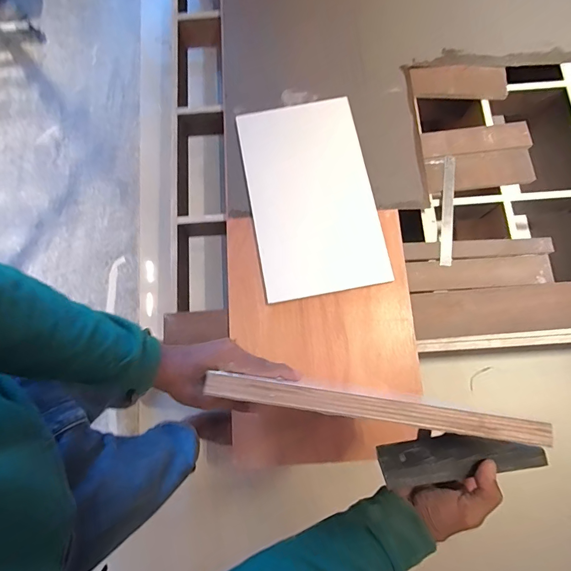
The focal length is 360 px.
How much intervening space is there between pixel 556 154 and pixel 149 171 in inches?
53.75

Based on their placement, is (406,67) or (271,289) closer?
(271,289)

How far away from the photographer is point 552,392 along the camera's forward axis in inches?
46.53

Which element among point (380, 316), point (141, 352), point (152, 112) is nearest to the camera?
point (141, 352)

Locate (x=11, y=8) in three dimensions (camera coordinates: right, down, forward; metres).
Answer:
(-1.112, -1.123, 1.443)

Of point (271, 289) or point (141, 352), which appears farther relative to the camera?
point (271, 289)

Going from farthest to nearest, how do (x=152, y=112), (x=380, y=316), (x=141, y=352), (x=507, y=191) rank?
(x=152, y=112) → (x=507, y=191) → (x=380, y=316) → (x=141, y=352)

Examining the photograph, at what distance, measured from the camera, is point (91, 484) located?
46.9cm

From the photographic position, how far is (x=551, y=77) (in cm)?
105.1

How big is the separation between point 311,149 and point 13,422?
941 millimetres

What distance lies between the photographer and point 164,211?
4.368ft

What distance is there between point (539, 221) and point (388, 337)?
79.0 cm

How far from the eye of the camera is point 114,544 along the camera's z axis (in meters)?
0.506

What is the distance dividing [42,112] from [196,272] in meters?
0.918

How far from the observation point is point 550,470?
1166mm

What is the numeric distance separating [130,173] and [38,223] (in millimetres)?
380

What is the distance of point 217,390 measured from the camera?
343mm

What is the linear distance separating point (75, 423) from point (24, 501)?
0.211m

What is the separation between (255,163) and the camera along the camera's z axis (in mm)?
1051

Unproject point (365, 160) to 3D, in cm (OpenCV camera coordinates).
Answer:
(22.8, -35.8, 101.6)

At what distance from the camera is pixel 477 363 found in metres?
1.192

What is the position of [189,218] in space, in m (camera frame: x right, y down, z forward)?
(-0.275, -0.191, 1.015)

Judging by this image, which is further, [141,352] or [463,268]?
[463,268]
